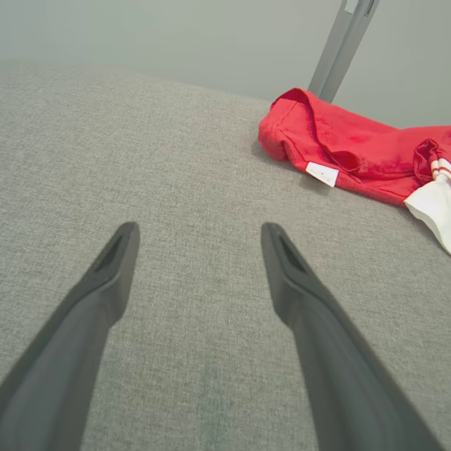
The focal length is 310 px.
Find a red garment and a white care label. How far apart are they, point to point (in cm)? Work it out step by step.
Red garment: at (383, 157), depth ≈ 27.2 cm
White care label: at (317, 170), depth ≈ 25.8 cm
Difference across the image ≈ 6.8 cm
Depth difference = 27.2 - 25.8 = 1.4 cm
Distance = √(difference across the image² + depth difference²) = √(6.8² + 1.4²) = 6.9 cm
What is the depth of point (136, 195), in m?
0.219
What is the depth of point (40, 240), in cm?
18.3
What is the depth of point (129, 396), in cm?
13.8
